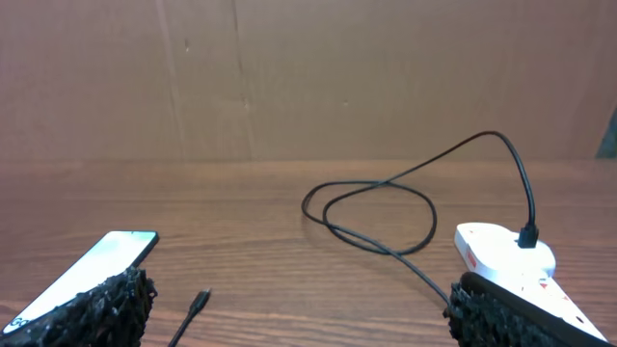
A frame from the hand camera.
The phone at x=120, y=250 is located 14.9 in from the end effector's fingertips.
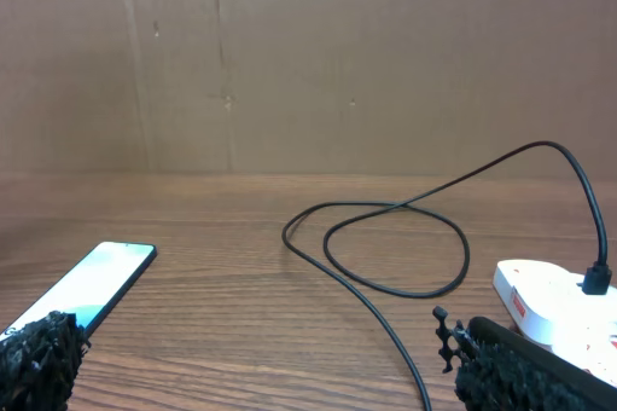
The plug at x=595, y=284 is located 11.4 in from the end effector's fingertips.
